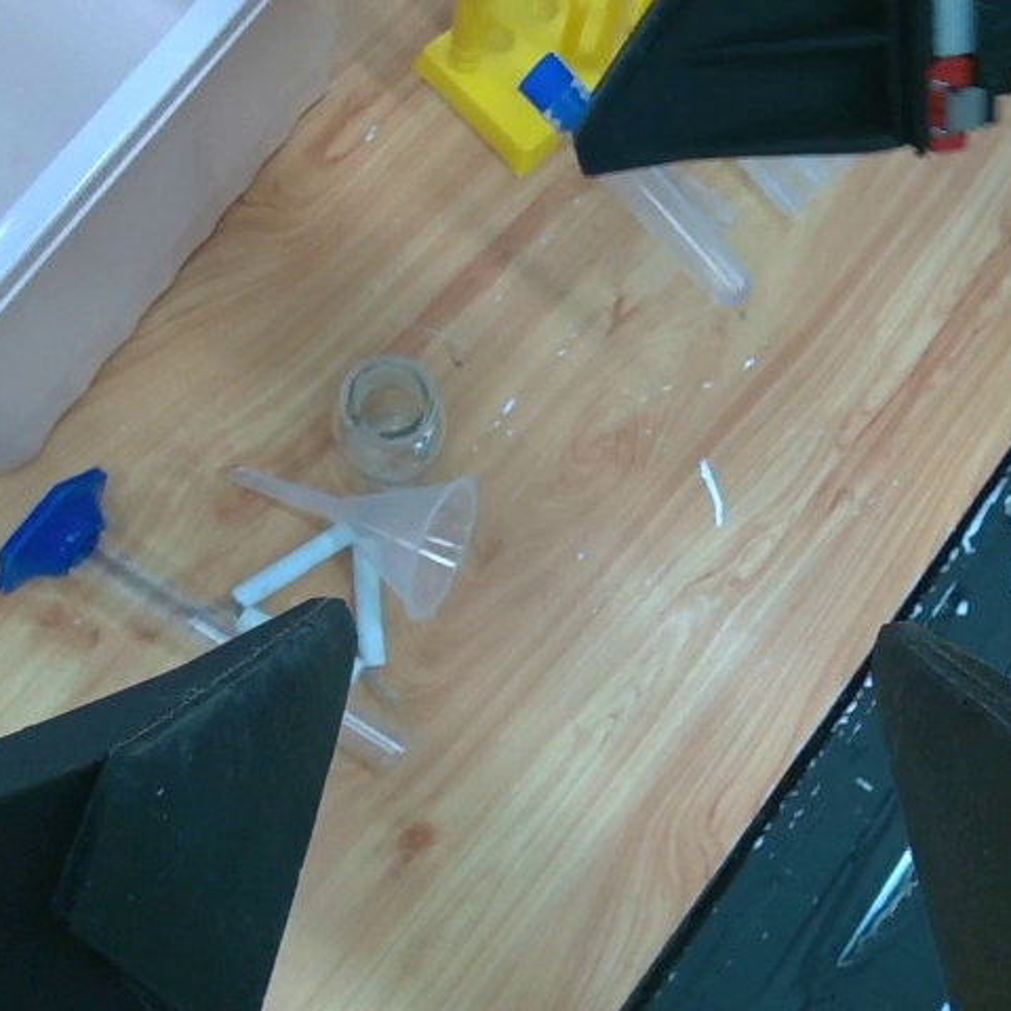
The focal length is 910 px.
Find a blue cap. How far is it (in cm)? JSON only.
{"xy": [53, 542], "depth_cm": 34.0}
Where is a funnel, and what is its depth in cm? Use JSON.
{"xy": [413, 521], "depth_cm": 38.4}
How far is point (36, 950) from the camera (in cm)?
7.0
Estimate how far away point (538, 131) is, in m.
0.446
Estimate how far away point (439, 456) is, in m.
0.418
